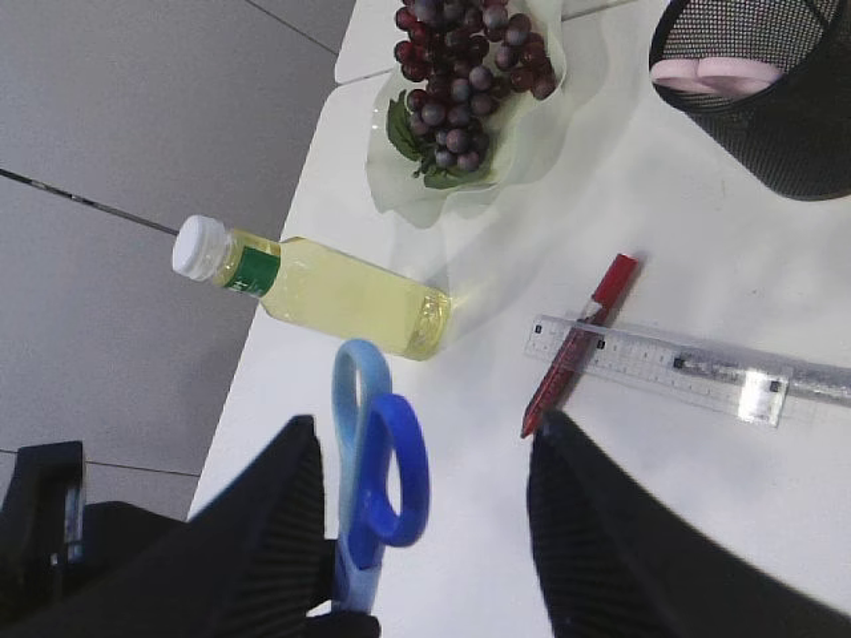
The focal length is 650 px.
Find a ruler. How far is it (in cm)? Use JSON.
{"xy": [754, 386], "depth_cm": 32.1}
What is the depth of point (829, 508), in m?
0.29
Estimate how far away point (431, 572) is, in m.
0.46
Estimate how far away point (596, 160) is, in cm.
45.0
